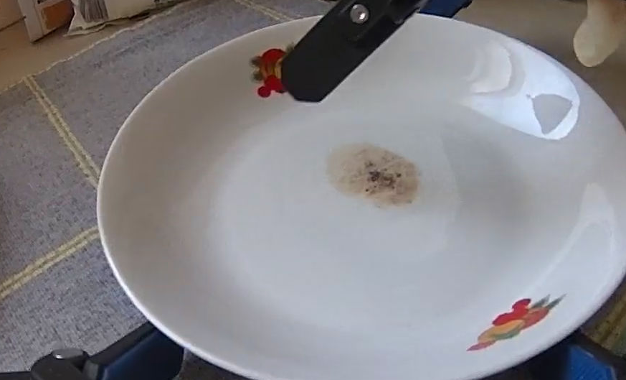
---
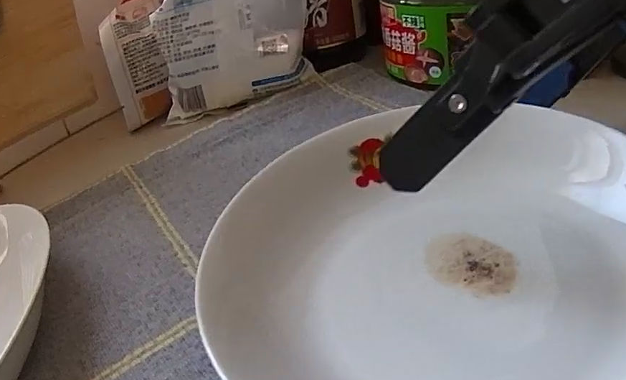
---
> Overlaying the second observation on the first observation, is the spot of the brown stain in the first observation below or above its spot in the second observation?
above
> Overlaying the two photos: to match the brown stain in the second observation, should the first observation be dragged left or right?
right
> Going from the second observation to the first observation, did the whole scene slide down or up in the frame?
up
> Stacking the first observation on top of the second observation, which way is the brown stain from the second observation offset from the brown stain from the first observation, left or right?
right
